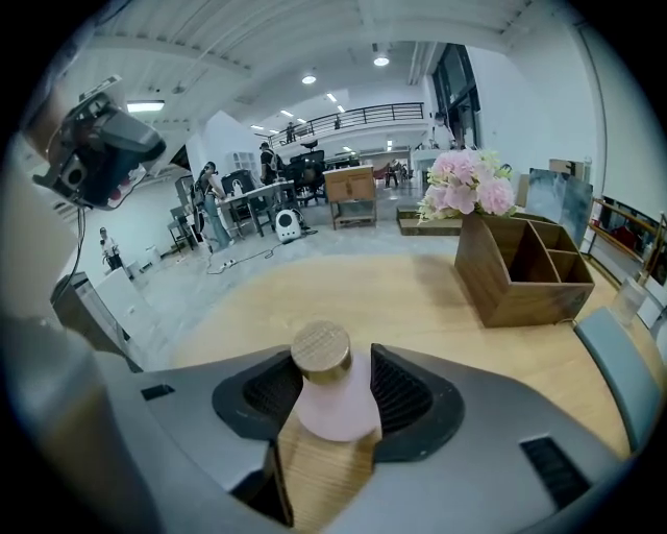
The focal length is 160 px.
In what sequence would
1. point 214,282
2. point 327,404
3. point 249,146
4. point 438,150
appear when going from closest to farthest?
point 327,404 < point 214,282 < point 438,150 < point 249,146

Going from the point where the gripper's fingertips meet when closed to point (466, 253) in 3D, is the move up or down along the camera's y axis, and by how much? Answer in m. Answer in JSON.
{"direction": "up", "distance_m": 0.076}

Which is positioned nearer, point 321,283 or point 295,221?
point 321,283

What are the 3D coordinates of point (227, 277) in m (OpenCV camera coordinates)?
(-1.176, 0.109, 1.486)

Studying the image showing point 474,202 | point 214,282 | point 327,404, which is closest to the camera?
point 327,404

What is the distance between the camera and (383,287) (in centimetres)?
26.3

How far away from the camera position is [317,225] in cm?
254.6

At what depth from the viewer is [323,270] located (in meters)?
0.34

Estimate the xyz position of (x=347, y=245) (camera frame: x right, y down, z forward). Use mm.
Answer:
(109, -235, 1645)

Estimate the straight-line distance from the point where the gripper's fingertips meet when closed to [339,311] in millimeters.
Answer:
129

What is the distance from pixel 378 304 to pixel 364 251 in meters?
1.26

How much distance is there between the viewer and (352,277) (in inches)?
11.82

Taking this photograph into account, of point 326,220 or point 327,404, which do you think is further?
point 326,220

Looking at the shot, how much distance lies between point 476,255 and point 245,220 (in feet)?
11.98

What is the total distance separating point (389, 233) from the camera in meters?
1.77

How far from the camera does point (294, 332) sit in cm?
21.1

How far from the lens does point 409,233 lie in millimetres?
1603

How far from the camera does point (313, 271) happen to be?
0.35 meters

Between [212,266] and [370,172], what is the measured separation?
243.6cm

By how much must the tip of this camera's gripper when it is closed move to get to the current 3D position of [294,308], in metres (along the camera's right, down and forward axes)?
(-0.065, 0.015, 0.148)

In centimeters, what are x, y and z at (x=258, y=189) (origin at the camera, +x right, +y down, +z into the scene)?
(-123.2, -123.7, 217.5)

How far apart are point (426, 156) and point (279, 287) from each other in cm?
299.1

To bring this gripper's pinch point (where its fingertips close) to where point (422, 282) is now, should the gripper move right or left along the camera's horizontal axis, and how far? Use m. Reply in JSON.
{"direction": "right", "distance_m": 0.156}

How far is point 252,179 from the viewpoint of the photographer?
302.2 cm

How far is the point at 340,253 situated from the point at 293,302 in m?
1.25

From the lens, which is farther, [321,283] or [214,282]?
[214,282]

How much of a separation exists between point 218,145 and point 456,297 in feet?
17.13
